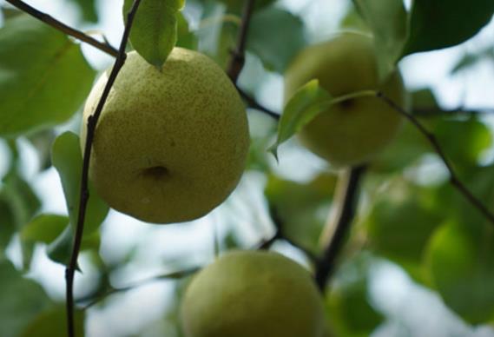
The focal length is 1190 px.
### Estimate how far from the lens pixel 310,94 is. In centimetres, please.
It's about 59.8 centimetres away.

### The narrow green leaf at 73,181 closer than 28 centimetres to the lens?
No

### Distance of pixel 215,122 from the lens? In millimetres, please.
Maybe 540 millimetres.

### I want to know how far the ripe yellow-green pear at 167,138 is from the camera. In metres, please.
That's 0.534 metres.

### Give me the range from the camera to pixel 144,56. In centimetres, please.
Depth: 53.9 centimetres.

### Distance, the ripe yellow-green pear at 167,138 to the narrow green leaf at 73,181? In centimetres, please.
Around 6.4 centimetres.

